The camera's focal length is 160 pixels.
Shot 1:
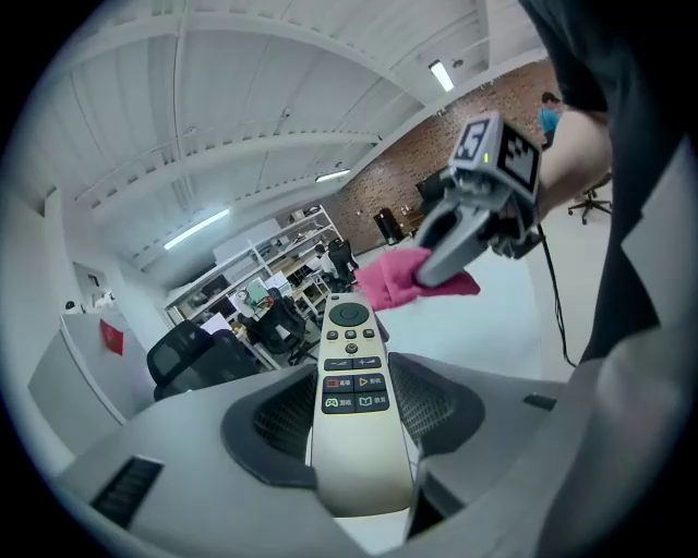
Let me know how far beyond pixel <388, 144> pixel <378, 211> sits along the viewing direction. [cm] 117.4 cm
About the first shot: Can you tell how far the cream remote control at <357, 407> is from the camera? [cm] 7.7 cm
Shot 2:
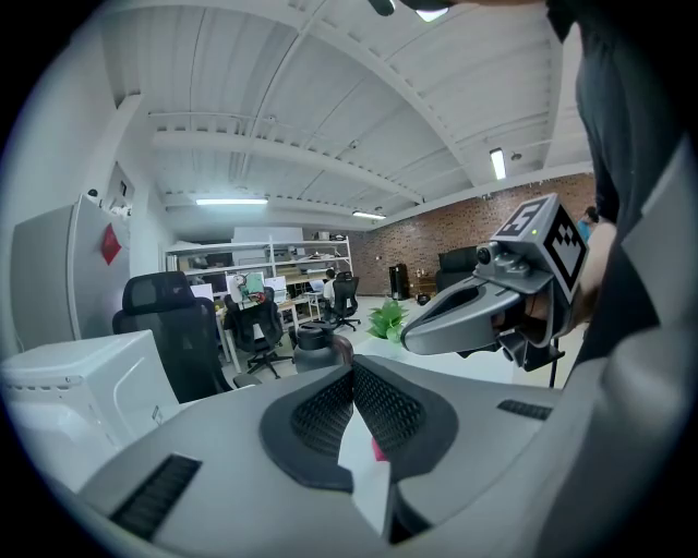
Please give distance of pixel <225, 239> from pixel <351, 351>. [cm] 499.5 cm
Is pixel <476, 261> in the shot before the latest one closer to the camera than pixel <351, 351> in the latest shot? Nope
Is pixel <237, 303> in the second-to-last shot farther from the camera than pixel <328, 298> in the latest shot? Nope
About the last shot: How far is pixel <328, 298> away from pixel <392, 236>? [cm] 324.7 cm
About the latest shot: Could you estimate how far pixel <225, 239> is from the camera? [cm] 380.0 cm
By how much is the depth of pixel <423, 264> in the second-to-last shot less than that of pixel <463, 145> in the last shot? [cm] 181.0 cm
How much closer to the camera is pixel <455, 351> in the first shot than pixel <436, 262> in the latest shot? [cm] 402.3 cm
